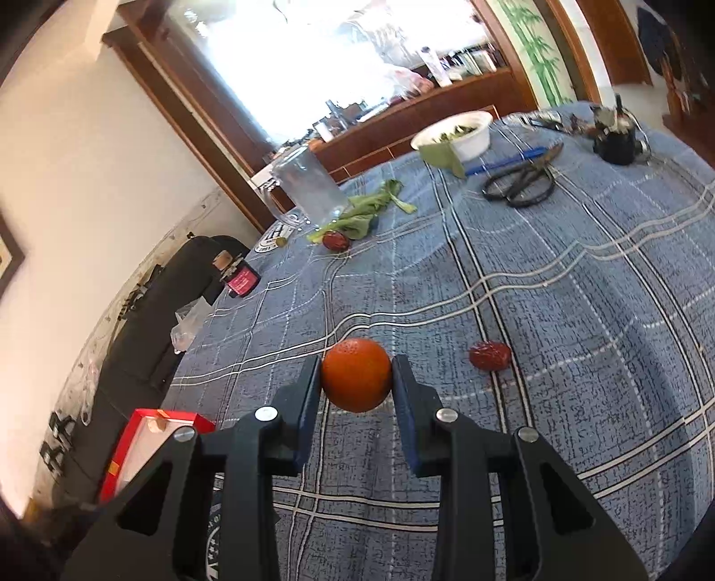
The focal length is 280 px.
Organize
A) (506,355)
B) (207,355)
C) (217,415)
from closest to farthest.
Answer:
1. (506,355)
2. (217,415)
3. (207,355)

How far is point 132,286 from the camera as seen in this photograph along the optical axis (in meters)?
1.072

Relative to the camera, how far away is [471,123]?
14.89 inches

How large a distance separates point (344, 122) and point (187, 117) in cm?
94.8

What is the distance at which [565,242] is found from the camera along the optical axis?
0.574 ft

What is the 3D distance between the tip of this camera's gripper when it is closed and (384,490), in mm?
82

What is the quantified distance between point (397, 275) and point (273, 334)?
17.0 centimetres

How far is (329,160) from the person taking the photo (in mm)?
952

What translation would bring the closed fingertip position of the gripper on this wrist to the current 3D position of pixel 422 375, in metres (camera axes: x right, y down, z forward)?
(0.045, 0.018, 0.047)

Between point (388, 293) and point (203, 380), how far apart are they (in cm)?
30.7

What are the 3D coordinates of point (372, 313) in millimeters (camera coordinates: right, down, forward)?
(16, 16, 239)

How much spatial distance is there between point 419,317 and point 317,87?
3.820 ft

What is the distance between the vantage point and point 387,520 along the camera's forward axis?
0.119 meters

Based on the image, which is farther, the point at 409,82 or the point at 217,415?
the point at 409,82

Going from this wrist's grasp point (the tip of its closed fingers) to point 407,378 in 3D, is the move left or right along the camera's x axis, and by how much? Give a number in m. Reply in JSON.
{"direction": "right", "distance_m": 0.019}

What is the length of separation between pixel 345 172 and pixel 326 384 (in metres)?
0.992

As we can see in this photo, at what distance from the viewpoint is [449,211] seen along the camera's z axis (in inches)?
11.58

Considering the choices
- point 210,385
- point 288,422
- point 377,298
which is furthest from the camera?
point 210,385

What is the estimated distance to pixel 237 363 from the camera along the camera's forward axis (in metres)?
0.335

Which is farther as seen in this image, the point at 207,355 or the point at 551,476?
the point at 207,355

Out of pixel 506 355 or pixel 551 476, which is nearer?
pixel 551 476

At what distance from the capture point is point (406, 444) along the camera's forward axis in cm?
7.6

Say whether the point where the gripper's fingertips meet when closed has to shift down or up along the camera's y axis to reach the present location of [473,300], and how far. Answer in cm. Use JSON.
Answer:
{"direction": "up", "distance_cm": 3.2}

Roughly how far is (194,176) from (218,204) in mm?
251

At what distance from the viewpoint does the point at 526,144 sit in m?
0.309

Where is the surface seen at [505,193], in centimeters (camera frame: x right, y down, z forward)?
(17.0, -11.4, 26.0)

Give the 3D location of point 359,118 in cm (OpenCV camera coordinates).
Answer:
(2.3, -68.0, 90.1)
